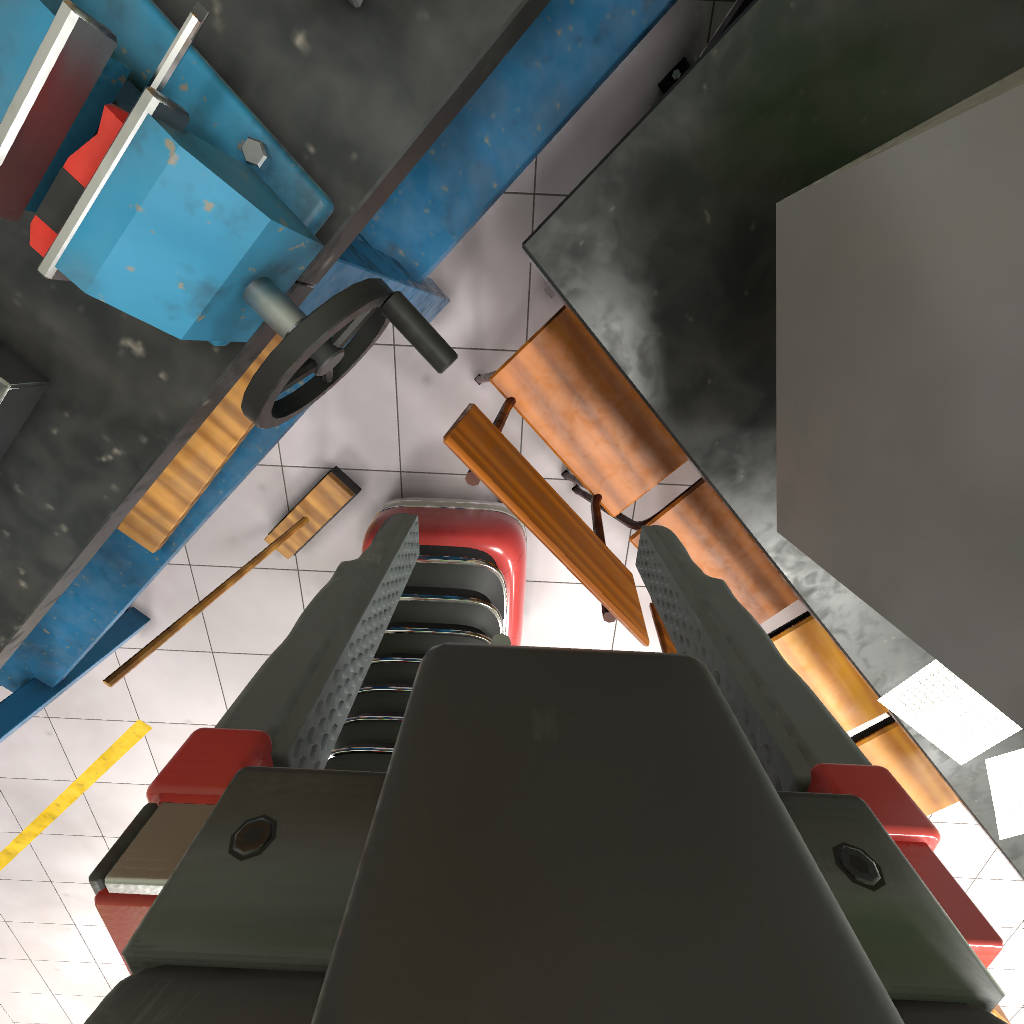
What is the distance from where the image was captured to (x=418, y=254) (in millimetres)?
823

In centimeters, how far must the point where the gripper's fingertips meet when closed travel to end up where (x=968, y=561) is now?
22.5

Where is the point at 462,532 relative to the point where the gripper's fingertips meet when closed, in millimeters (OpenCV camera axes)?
(-134, 42, 998)

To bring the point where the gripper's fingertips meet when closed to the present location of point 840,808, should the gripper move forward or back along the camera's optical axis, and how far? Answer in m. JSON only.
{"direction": "back", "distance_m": 0.112}

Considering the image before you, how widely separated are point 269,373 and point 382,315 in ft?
0.383

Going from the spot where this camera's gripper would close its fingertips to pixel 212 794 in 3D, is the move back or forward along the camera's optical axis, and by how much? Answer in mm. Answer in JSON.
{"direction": "back", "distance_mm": 105}

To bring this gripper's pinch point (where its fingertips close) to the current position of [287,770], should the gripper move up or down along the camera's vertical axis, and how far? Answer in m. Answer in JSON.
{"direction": "down", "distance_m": 0.023}

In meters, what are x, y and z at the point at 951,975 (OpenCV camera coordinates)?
(0.041, 0.043, 0.042)

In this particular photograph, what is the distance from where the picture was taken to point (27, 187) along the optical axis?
254 millimetres

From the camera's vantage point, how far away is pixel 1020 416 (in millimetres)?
185

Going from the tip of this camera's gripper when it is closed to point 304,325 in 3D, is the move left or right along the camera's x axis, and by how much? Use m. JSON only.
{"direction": "left", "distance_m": 0.129}

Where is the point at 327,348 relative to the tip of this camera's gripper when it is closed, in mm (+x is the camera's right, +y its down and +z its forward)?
(-138, -127, 155)

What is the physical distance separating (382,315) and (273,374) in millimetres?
116

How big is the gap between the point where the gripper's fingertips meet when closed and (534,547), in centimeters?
125.5

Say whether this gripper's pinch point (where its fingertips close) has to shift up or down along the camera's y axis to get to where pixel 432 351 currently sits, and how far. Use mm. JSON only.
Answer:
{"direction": "up", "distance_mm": 125}

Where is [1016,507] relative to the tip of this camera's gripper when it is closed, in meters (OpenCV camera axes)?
(0.210, -0.012, 0.026)

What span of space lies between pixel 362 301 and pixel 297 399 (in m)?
0.127

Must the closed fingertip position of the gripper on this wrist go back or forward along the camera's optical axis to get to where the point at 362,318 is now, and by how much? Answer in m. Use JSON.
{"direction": "forward", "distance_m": 0.153}

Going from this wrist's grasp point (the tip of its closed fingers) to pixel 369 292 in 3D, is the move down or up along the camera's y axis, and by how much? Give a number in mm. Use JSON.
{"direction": "up", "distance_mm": 151}

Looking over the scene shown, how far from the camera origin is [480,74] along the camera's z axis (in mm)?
329
